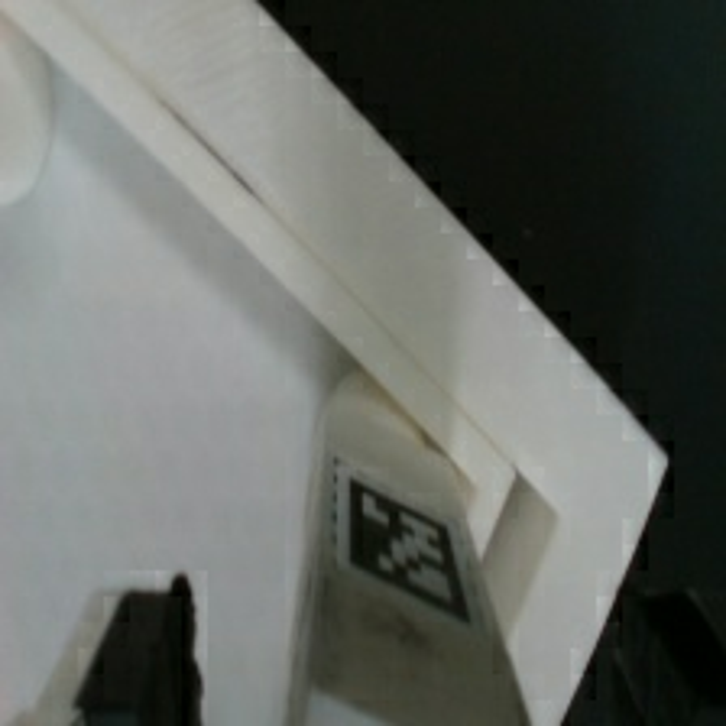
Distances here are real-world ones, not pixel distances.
Q1. Kindly provide the distance between pixel <50, 189> and pixel <189, 354>.
A1. 43 mm

Q2. Looking at this photo, is pixel <50, 189> or pixel <640, 542> farther from where the picture was taken?
A2. Pixel <640, 542>

Q3. Can you estimate how far pixel <698, 244> is from pixel <429, 63>?
A3. 83 mm

Q4. Is the gap between the camera and pixel <468, 89> smaller than 70 mm?
A4. No

Q5. Give the depth of pixel <698, 244> relative to the camera.
A5. 148 mm

Q6. Roughly how far is pixel <640, 542> from pixel <468, 89> in the actual scene?
A6. 95 mm

